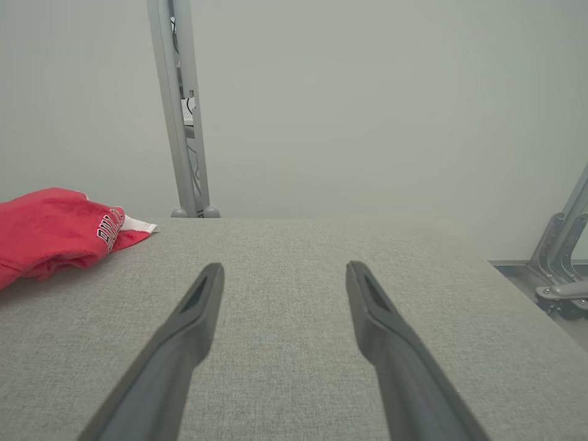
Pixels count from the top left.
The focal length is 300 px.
Of point (x=375, y=318) and point (x=525, y=131), the shallower in depth is point (x=375, y=318).
From where the picture was taken, point (x=83, y=165) is about 25.4 inches away.
Of point (x=531, y=136) and point (x=62, y=305), the camera is farther from point (x=531, y=136).
